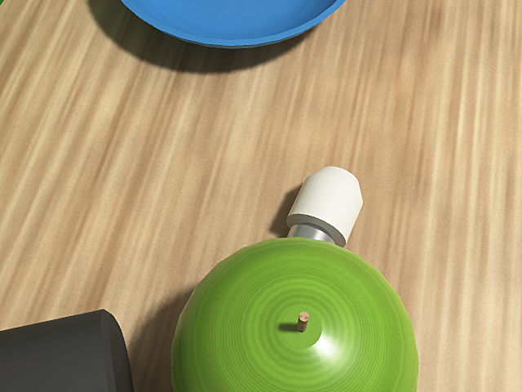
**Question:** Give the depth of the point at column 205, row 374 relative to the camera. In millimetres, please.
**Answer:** 178 millimeters

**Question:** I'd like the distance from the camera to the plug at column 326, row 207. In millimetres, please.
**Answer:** 240 millimeters

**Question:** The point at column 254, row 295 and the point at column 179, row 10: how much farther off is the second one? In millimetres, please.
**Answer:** 126 millimeters

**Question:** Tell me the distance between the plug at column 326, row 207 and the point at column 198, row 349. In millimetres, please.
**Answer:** 81 millimeters

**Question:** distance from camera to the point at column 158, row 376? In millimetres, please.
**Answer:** 236 millimeters

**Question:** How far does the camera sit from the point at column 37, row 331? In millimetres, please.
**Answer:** 202 millimeters

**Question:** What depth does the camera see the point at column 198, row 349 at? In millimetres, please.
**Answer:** 181 millimeters

